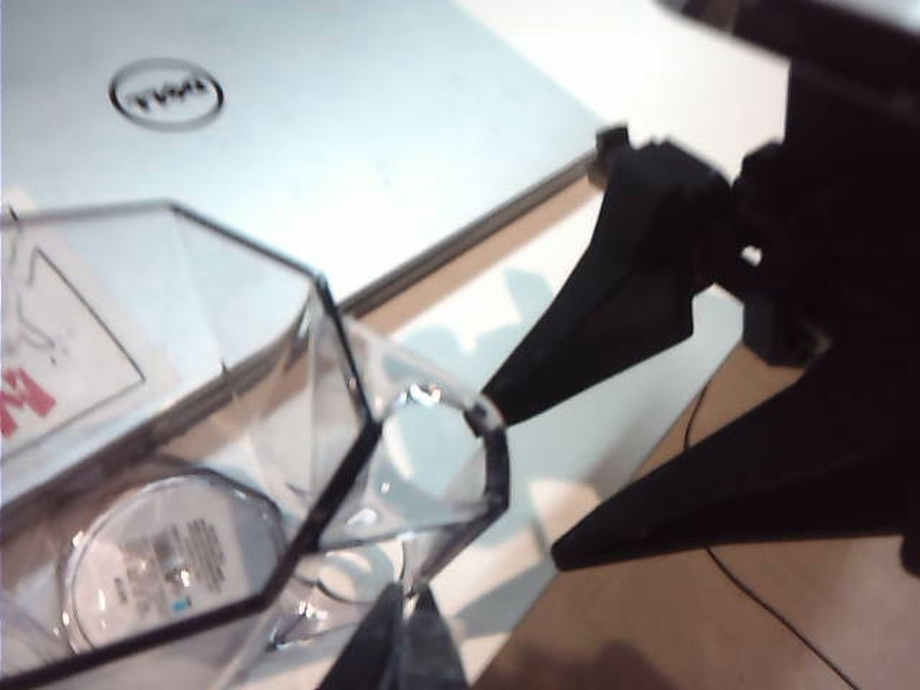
With respect to the gripper tips, the lateral displacement of the round Dell logo at x=166, y=94 is 10.9 cm left.
The gripper's remaining advance to be level with the round Dell logo at x=166, y=94 is 19.9 cm.
The TCP, moving up or down in the tool frame to center on the round Dell logo at x=166, y=94, needs to go 4.2 cm up.
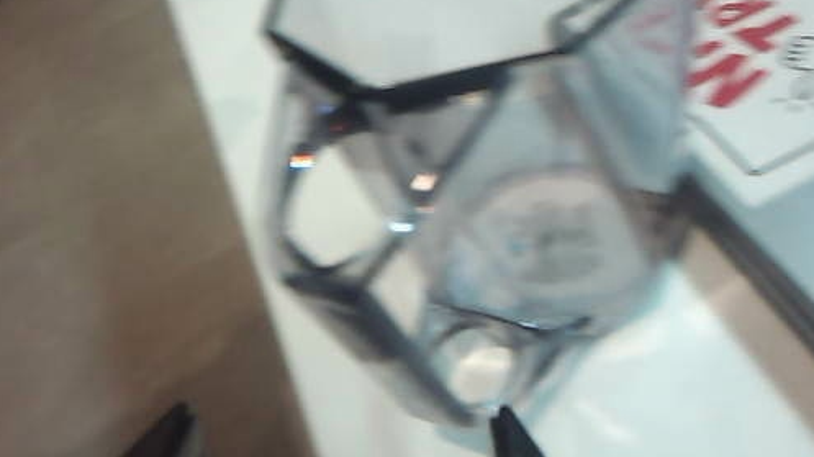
With respect to the gripper tips, the lateral displacement of the cup at x=488, y=105 is 1.9 cm right.
The gripper's remaining advance to be level with the cup at x=488, y=105 is 3.6 cm.
The TCP, moving up or down in the tool frame to center on the cup at x=488, y=105, needs to go 2.9 cm up.
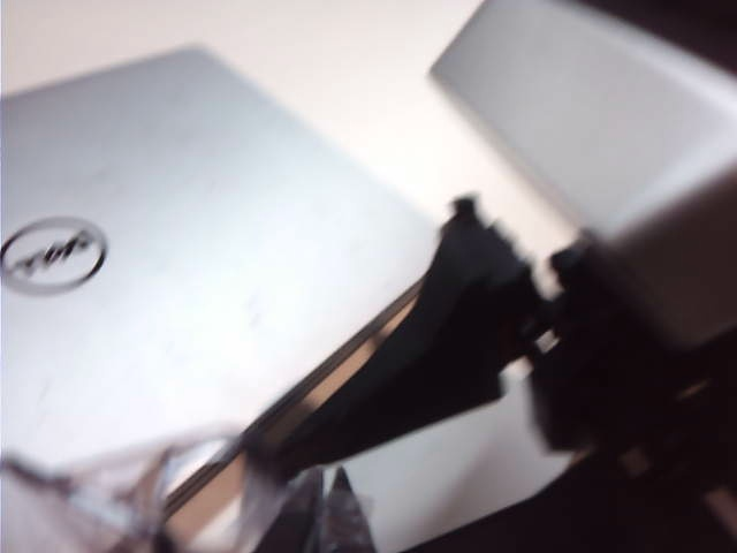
With respect to the gripper tips, the lateral displacement of the laptop lid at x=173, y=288 is 8.0 cm left.
The gripper's remaining advance to be level with the laptop lid is 12.9 cm.
